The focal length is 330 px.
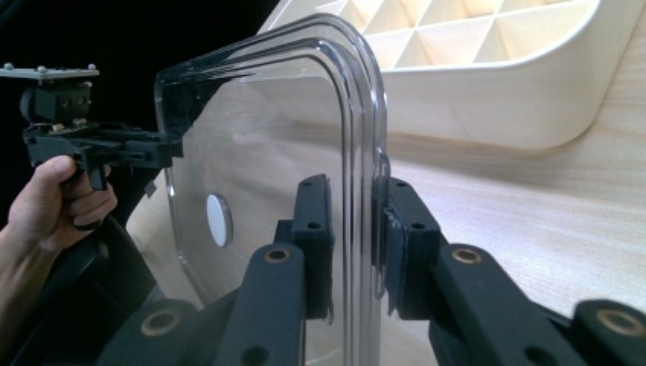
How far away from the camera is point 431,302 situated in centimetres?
7.7

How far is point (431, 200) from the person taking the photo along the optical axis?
0.705ft

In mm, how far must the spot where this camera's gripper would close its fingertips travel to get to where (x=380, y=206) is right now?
23

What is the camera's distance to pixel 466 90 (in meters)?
0.165

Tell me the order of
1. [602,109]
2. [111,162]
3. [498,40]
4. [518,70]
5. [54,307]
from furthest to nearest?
[54,307] > [111,162] > [498,40] > [602,109] > [518,70]

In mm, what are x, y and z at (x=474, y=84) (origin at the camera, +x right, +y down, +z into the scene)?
(73, -47, 159)

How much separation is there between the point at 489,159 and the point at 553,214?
0.050m

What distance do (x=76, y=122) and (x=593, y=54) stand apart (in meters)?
0.417

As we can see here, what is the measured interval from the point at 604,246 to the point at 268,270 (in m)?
0.161

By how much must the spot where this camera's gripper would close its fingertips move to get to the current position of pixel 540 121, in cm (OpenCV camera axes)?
(10.0, -3.7, 5.3)

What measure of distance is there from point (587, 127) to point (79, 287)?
53.2 centimetres

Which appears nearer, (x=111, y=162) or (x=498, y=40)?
(x=498, y=40)

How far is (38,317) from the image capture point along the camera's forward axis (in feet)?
1.301

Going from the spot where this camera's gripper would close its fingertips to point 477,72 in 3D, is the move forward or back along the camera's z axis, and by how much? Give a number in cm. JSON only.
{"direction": "forward", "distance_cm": 3.7}

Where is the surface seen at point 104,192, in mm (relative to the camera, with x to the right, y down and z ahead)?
(-232, 11, 350)

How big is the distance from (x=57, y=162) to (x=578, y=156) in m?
0.387

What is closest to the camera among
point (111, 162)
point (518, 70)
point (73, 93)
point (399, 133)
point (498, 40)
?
point (518, 70)

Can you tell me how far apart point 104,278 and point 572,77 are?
1.831 ft

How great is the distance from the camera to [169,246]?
16.63 inches

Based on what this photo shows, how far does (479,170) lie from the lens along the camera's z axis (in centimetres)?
20.5

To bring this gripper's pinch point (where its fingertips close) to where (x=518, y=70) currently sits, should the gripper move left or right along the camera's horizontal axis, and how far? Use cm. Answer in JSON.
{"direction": "right", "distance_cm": 7.3}

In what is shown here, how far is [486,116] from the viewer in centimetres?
17.8

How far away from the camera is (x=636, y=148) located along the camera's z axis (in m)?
0.160

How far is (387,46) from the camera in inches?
10.36

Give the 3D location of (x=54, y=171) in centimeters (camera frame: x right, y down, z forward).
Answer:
(-23.8, -1.0, 29.2)

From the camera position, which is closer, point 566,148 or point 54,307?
point 566,148

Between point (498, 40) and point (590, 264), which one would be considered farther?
point (498, 40)
